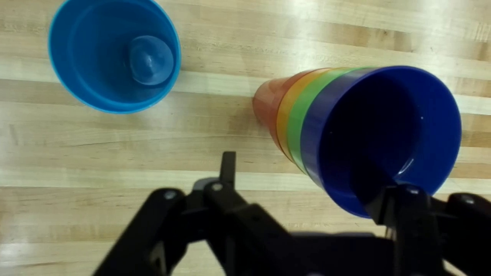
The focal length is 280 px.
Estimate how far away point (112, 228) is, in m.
0.382
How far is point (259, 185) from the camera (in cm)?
40.4
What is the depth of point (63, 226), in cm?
37.0
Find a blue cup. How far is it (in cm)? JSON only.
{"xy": [382, 118], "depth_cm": 21.5}
